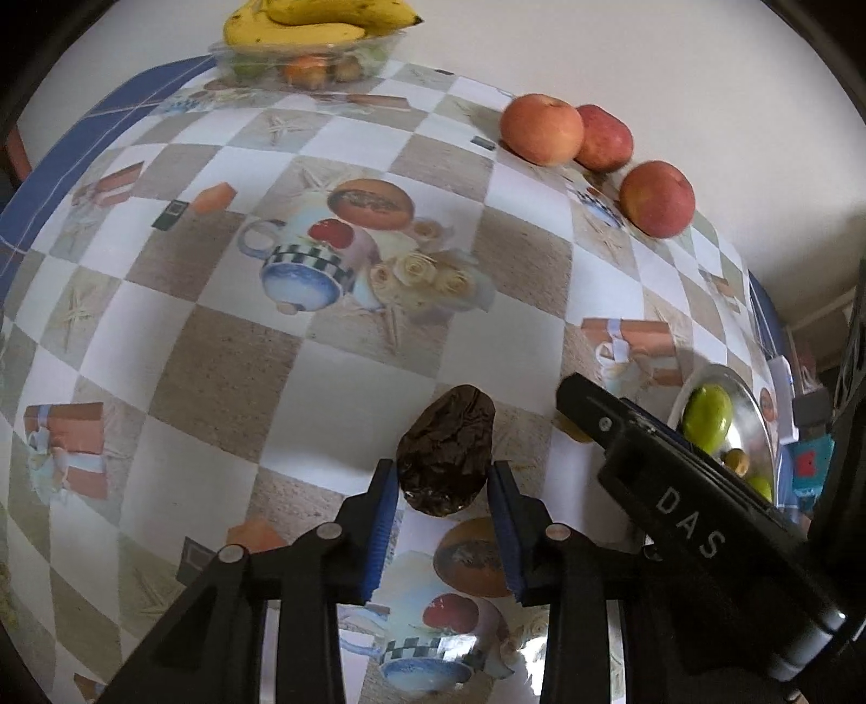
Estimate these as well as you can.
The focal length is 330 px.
I'd like to know the distance between the dark brown wrinkled fruit near (446, 453) and the green fruit near (708, 414).
a) 11.5 cm
b) 18.0 cm
Answer: b)
Find the true width of the dark brown wrinkled fruit near (446, 453).
a) 3.6 cm
b) 6.1 cm
c) 2.1 cm
Answer: a)
How long would the dark brown wrinkled fruit near (446, 453) be if I held it up to a ruler?
a) 2.6 cm
b) 5.1 cm
c) 1.3 cm
Answer: b)
Could you estimate how far the dark brown wrinkled fruit near (446, 453) is from the camera?
a) 4.4 cm
b) 12.1 cm
c) 7.3 cm
Answer: b)
